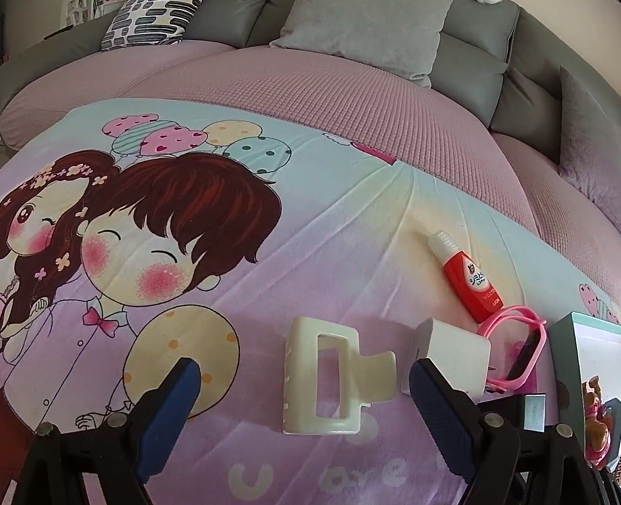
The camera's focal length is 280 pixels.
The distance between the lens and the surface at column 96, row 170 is 18.7 centimetres.
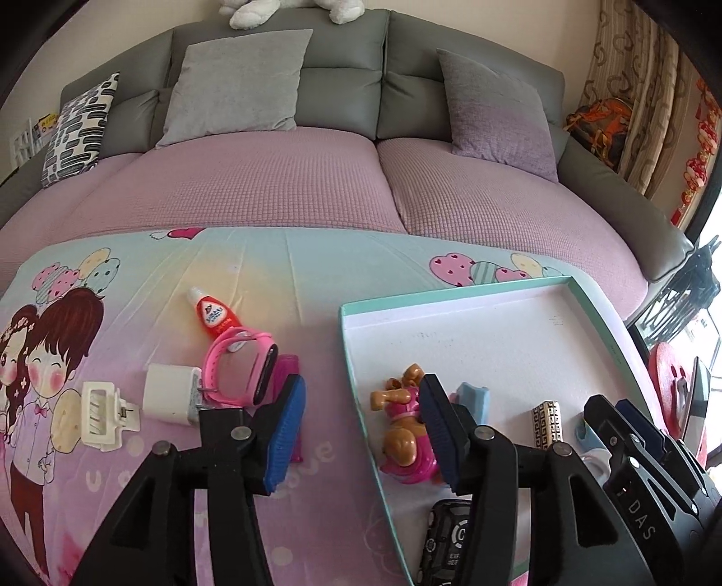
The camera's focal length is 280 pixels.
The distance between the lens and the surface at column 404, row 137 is 72.0 centimetres.
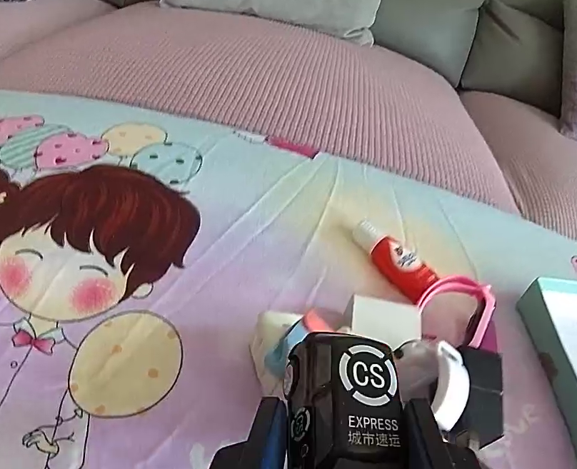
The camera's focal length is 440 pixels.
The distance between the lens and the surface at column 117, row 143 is 35.0 centimetres.
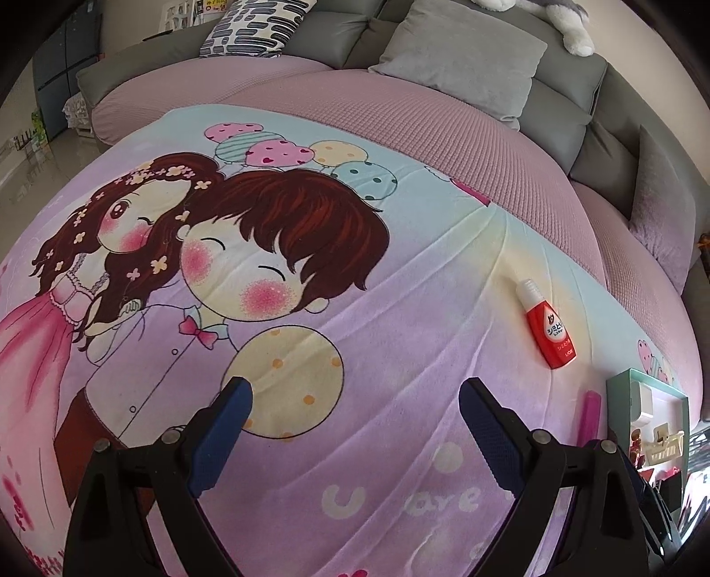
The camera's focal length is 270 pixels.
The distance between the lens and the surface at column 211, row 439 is 7.2 centimetres.
